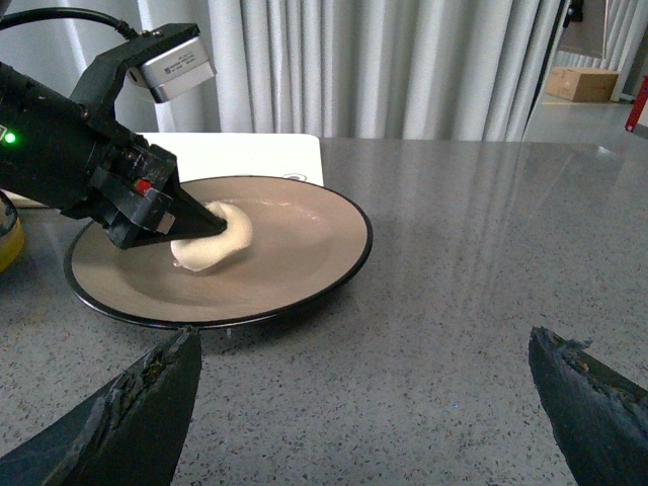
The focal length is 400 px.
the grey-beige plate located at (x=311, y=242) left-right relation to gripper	left
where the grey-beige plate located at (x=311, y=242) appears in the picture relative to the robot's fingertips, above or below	above
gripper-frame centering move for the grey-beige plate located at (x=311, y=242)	left by 2.0cm / down by 9.6cm
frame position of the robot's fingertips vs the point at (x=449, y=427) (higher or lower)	higher
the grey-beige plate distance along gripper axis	21.9cm
